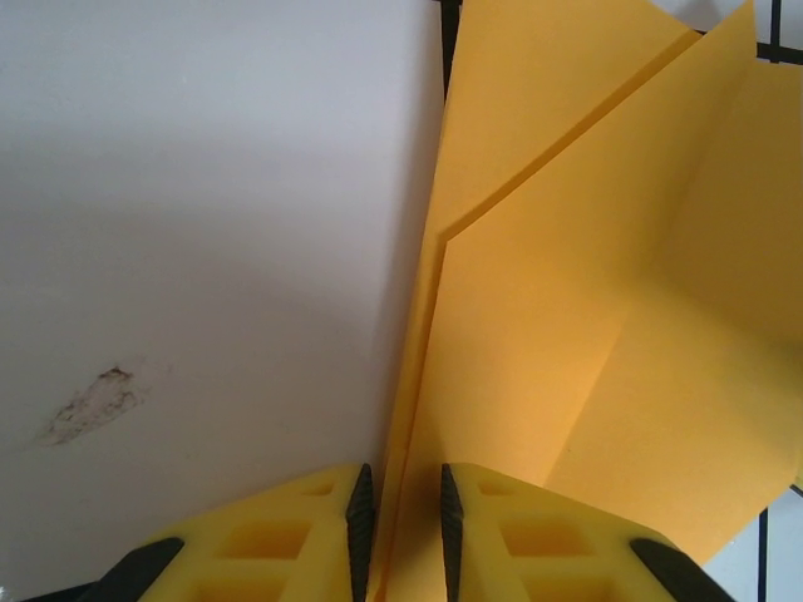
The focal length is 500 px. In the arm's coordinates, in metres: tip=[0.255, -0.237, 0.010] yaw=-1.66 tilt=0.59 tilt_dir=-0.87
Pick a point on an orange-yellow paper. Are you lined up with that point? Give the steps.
Orange-yellow paper: pixel (617, 193)
Where the gripper would land: (406, 484)
Offset right in the image ≈ 0.050 m
Offset up in the image ≈ 0.058 m
Image right, in the arm's axes = (cos(yaw), sin(yaw)) = (cos(-1.66), sin(-1.66)) = (-0.089, -0.996)
Image up, in the arm's axes = (-sin(yaw), cos(yaw)) = (0.996, -0.089)
Move = offset right × image right + offset up × image up = 0.050 × (-0.089, -0.996) + 0.058 × (0.996, -0.089) = (0.053, -0.055) m
Goal = tip + move = (0.255, -0.237) + (0.053, -0.055) = (0.308, -0.292) m
Distance to move = √(0.053² + (-0.055)²) = 0.076 m
Lined up (within 0.02 m)? 0.076 ≥ 0.02, so no
